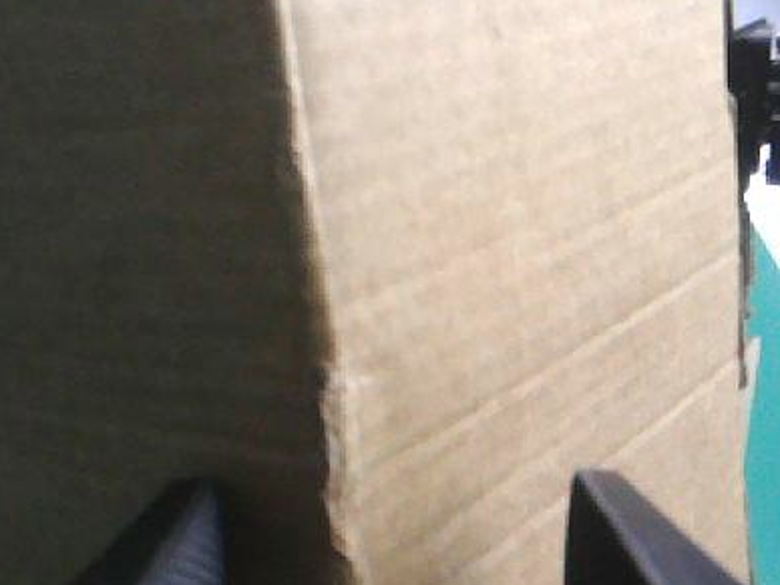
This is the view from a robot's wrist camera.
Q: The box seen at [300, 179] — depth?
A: 10.1 centimeters
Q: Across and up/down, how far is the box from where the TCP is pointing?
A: 1.1 centimeters left and 4.6 centimeters up
